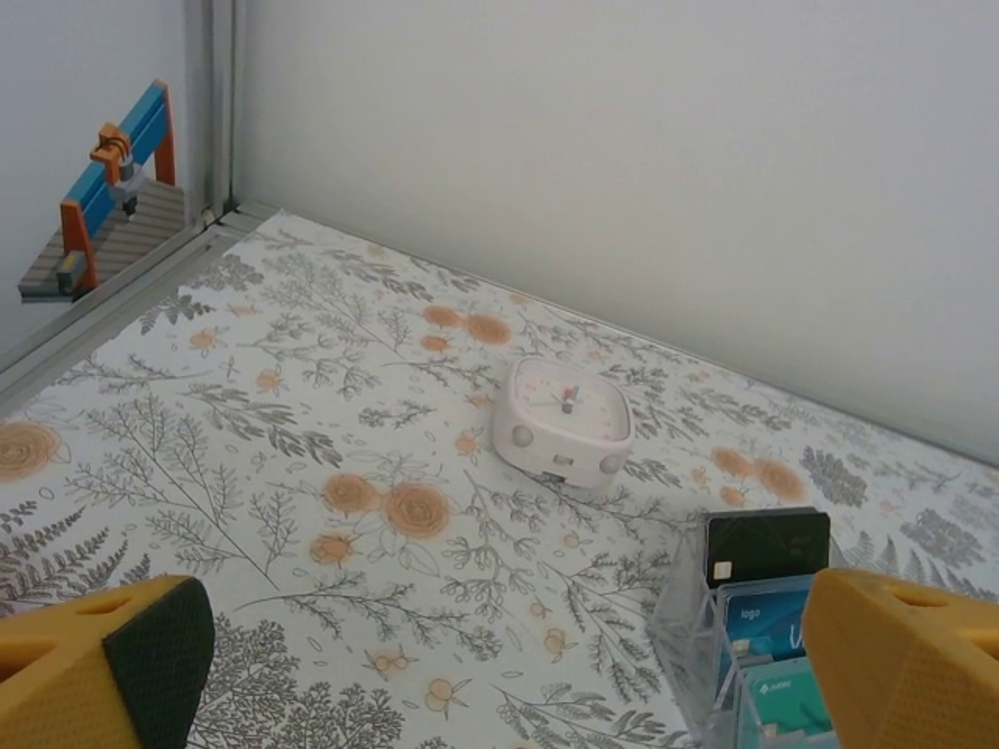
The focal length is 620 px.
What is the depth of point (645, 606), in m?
0.360
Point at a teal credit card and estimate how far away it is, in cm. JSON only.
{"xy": [782, 693], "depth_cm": 29.2}
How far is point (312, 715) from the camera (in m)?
0.269
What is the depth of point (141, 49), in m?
0.460
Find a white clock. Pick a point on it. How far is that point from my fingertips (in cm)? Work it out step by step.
Where the fingertips would meet: at (505, 603), depth ≈ 9.3 cm
White clock: at (564, 422), depth ≈ 40.4 cm
Forward = object depth − fingertip depth = 40.4 − 9.3 = 31.1 cm
Right of the fingertips ≈ 4.5 cm
Down from the fingertips ≈ -0.4 cm
Total distance = √(forward² + right² + down²) = √(31.1² + 4.5² + (-0.4)²) = 31.4 cm
